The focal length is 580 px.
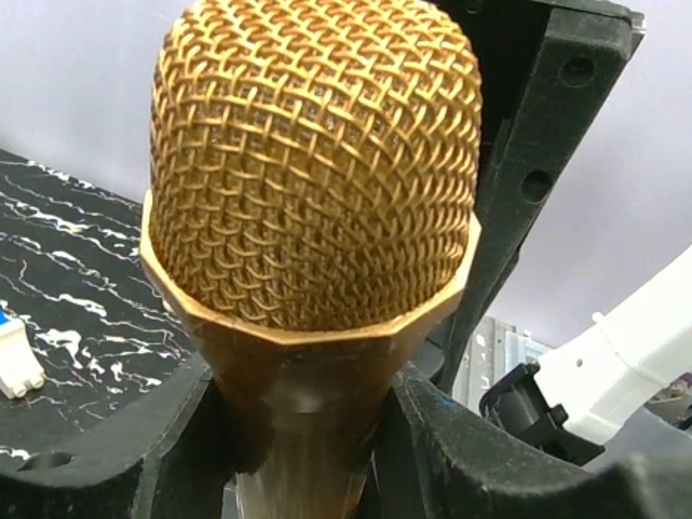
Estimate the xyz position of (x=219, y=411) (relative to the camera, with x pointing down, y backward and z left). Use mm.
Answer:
(28, -105, 23)

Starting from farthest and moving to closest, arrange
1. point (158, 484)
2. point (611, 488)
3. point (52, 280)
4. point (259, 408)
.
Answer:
point (52, 280) > point (259, 408) > point (158, 484) > point (611, 488)

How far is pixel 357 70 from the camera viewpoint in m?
0.061

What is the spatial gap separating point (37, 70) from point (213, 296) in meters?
0.803

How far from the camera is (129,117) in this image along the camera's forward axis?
73.0 cm

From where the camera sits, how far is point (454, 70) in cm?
6.7

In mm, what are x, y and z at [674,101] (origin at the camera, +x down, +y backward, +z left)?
(-157, -600, -328)

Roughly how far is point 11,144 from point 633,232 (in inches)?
32.43

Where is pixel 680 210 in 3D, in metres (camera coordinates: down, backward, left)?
(-0.053, -0.654, -0.365)

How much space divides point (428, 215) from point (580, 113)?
10.9 cm

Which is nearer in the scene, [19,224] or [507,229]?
[507,229]

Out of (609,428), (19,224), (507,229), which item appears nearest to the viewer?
(507,229)

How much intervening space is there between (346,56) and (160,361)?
53.2 cm

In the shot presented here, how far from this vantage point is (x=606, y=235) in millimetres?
687

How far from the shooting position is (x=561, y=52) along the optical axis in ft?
0.491

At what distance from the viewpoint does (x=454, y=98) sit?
0.216 feet

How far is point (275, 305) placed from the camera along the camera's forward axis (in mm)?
69

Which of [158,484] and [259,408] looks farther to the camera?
[259,408]

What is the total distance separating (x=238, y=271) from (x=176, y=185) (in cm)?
1.2

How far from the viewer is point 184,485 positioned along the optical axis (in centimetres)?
7.7

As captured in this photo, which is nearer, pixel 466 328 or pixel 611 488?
pixel 611 488

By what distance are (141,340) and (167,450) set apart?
20.43 inches

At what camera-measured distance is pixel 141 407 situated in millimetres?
94
